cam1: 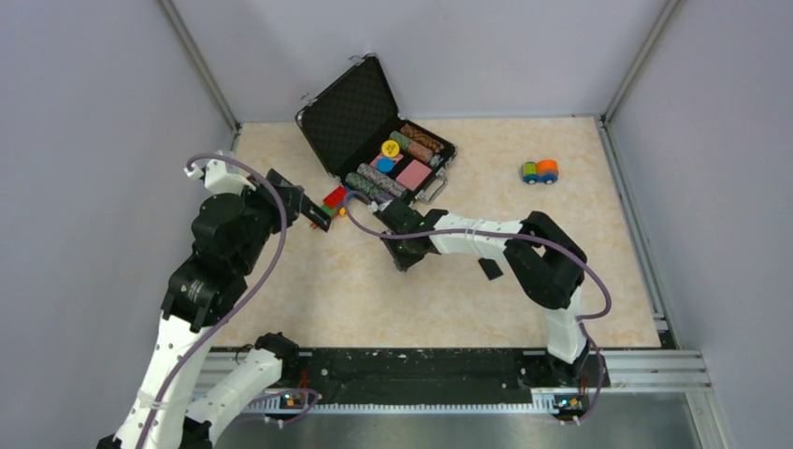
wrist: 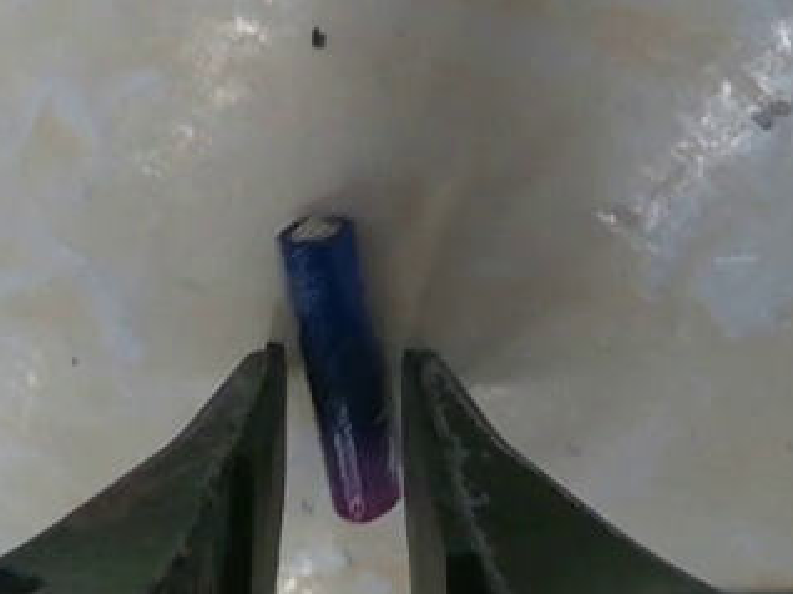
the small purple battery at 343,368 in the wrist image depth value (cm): 14.5
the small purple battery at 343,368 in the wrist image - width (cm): 1.1
